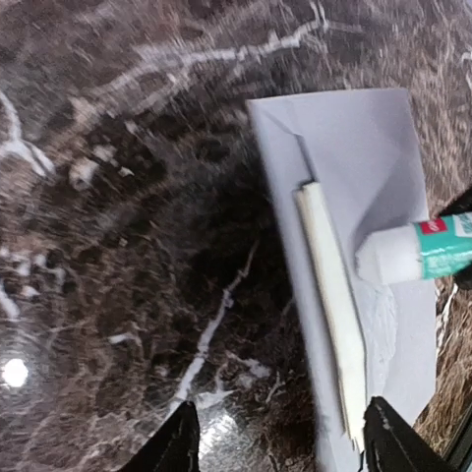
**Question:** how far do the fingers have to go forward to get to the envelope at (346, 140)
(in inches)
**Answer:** 2.6 inches.

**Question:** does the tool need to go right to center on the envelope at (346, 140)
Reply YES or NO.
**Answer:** YES

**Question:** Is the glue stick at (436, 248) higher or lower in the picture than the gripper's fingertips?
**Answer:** In the picture, the glue stick at (436, 248) appears higher than the gripper's fingertips.

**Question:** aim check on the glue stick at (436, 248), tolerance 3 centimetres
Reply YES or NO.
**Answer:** NO

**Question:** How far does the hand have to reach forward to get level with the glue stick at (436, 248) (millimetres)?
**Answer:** About 40 millimetres, forward only.

